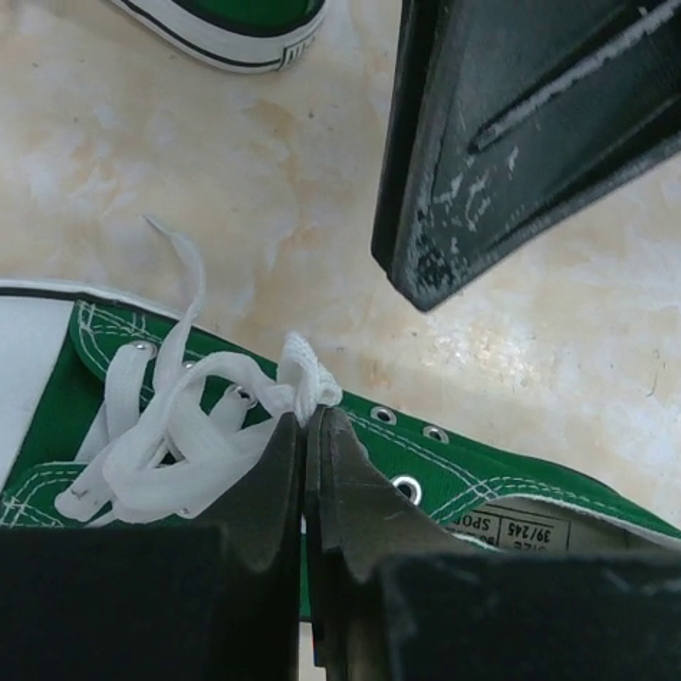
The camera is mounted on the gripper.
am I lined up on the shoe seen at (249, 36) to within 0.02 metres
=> no
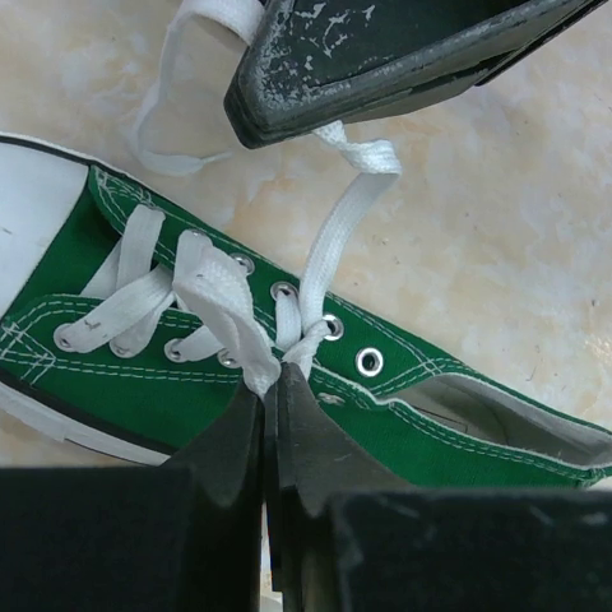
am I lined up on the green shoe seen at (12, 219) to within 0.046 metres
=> no
